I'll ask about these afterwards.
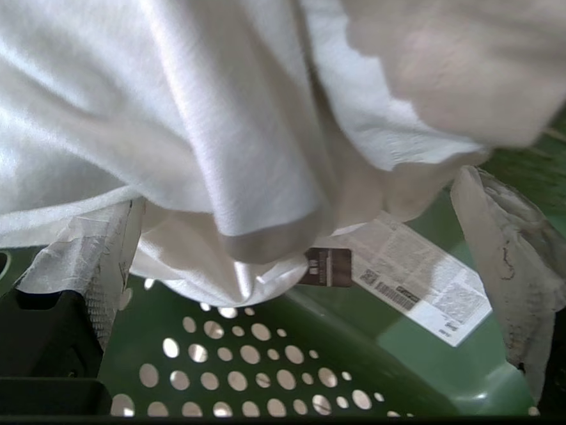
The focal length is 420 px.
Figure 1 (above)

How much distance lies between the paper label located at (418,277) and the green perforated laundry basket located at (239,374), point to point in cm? I get 17.3 cm.
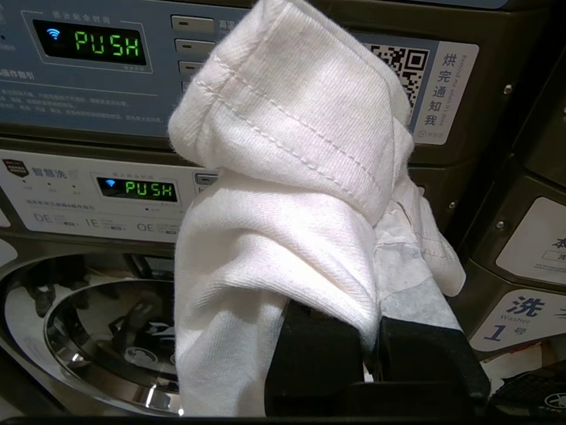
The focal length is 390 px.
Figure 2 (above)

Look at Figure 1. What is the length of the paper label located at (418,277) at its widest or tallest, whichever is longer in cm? It's about 13.9 cm long.
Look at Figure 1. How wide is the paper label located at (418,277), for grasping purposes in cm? 6.7 cm
